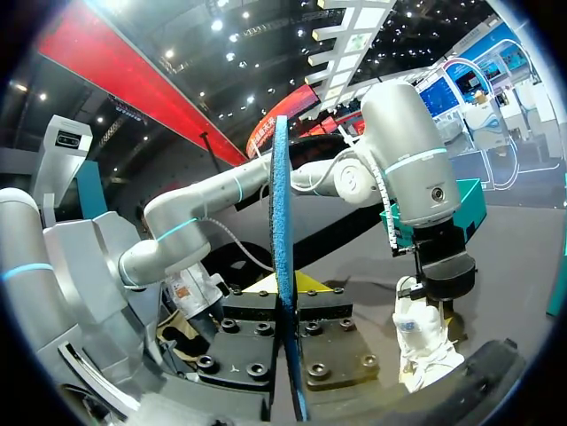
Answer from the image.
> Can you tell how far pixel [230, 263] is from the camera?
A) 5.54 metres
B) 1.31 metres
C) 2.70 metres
C
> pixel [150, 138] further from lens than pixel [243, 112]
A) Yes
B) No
B
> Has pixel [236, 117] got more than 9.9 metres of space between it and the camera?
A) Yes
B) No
B
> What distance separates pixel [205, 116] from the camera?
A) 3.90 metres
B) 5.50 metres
B
